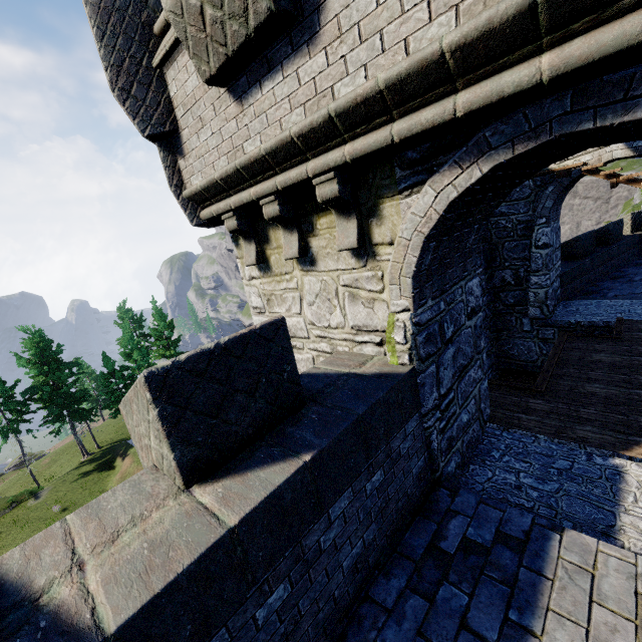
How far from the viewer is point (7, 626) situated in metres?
1.72

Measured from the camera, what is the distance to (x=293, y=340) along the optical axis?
5.35m

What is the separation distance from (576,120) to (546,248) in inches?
326

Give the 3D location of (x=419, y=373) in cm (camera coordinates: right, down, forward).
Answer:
(116, 62, 377)

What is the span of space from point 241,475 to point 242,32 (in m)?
3.97

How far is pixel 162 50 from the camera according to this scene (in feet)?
14.0

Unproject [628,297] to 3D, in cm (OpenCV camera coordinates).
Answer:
(974, -75, 1017)

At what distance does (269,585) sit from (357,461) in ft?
3.75

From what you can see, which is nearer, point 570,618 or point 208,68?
point 570,618

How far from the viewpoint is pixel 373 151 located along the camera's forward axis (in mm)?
2963

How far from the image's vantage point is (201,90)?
4.15 metres

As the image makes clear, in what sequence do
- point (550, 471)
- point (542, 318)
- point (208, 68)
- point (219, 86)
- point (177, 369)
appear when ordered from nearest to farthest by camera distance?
point (177, 369) < point (208, 68) < point (219, 86) < point (550, 471) < point (542, 318)

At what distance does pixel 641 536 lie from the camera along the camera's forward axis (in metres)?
3.48

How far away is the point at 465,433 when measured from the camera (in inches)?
191

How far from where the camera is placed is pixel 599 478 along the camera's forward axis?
14.0 feet

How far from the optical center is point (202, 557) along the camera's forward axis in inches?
74.8

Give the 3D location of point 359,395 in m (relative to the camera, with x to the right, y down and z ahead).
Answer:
(0.40, 0.77, 3.30)

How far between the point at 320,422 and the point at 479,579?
209 centimetres

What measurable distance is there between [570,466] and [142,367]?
36.6 m

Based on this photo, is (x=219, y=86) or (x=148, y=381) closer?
(x=148, y=381)

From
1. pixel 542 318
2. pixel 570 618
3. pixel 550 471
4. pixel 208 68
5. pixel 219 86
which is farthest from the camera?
pixel 542 318

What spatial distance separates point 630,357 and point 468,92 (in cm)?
753

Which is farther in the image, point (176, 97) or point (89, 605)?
point (176, 97)
